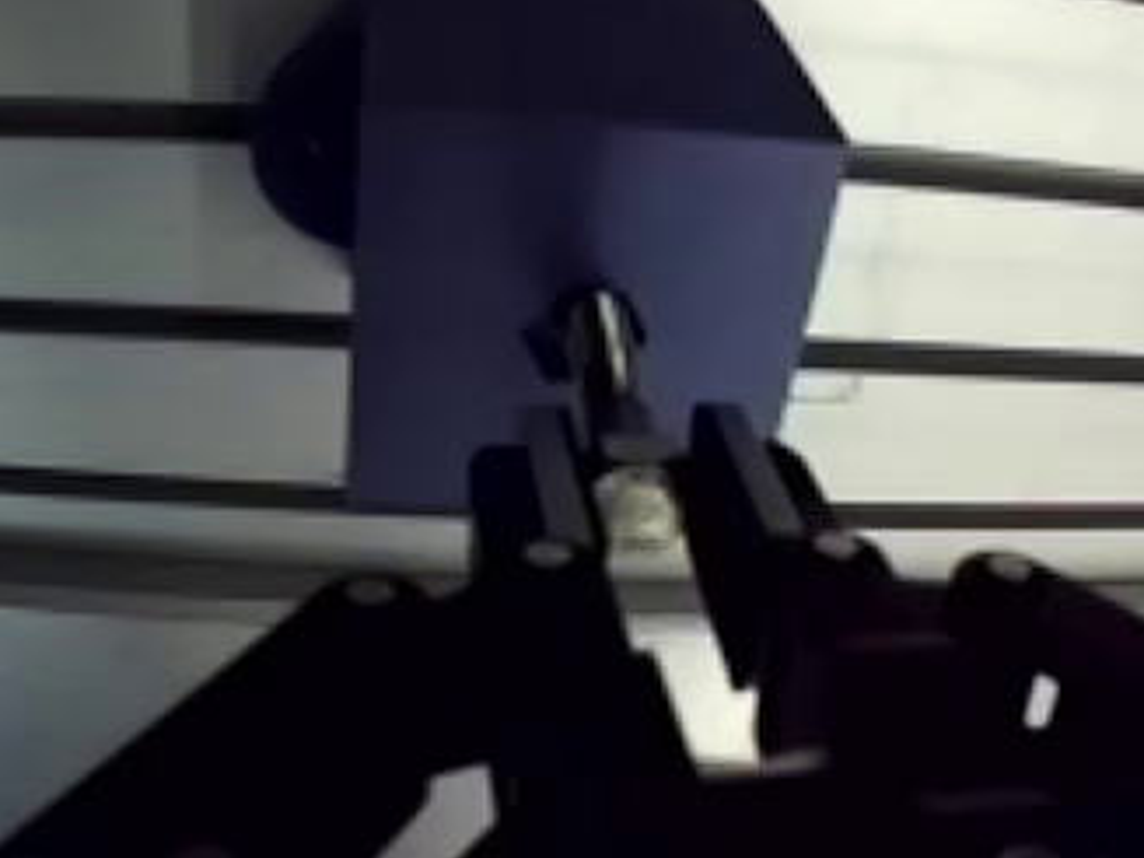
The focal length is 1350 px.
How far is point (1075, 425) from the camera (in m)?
0.31
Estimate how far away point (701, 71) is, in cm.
21.3
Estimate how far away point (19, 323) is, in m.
0.30
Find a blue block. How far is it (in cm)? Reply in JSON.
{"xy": [582, 236], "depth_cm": 20.3}
